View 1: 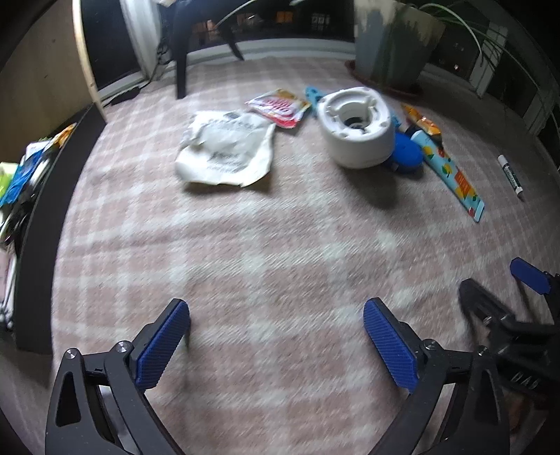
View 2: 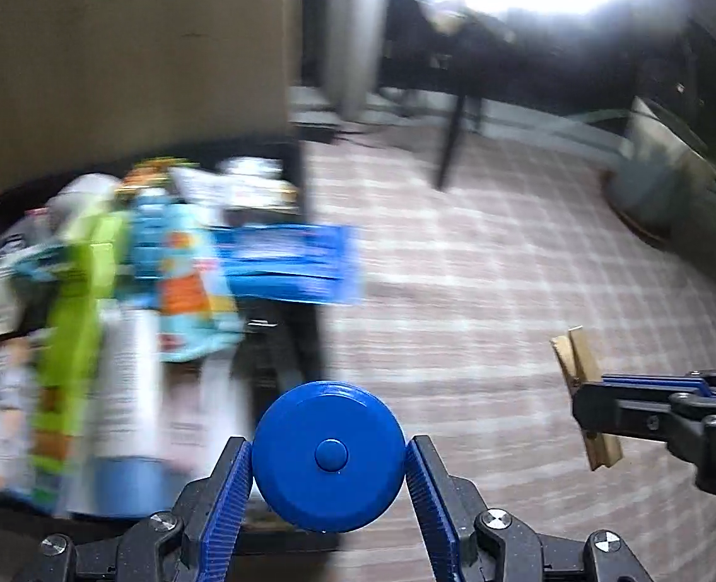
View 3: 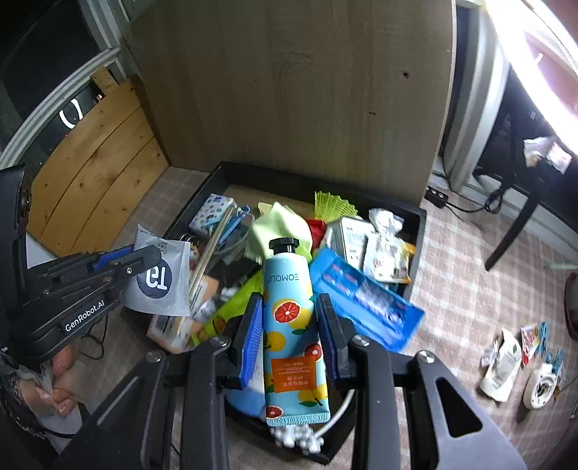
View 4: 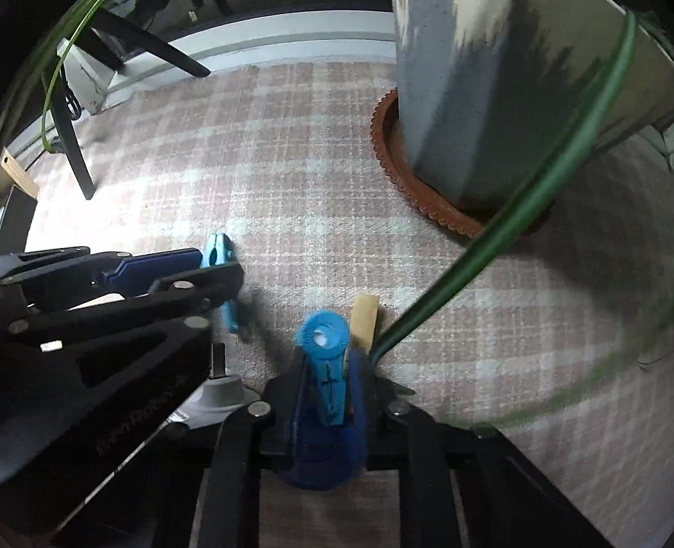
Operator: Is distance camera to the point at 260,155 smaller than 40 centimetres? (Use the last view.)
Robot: yes
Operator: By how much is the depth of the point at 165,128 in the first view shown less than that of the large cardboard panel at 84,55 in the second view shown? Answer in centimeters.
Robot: 3.4 centimetres
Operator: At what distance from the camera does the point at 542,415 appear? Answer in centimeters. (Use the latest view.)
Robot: 12.4 centimetres
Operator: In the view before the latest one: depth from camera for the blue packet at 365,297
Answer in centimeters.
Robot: 19.6 centimetres
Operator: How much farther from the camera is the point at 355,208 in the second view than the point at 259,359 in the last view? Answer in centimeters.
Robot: 21.2 centimetres
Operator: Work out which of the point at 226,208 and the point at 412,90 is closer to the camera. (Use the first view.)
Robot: the point at 226,208
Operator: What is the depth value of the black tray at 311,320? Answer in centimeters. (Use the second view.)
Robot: 22.4 centimetres
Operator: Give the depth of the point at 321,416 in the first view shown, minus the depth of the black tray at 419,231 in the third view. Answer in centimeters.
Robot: -15.1 centimetres
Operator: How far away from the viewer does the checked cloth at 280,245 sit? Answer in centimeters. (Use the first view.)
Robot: 13.8 centimetres
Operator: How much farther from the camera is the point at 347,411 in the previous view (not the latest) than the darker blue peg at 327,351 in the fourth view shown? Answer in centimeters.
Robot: 5.5 centimetres
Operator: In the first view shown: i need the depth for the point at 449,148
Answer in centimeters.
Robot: 19.3 centimetres
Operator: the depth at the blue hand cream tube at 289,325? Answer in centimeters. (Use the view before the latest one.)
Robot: 10.6 centimetres
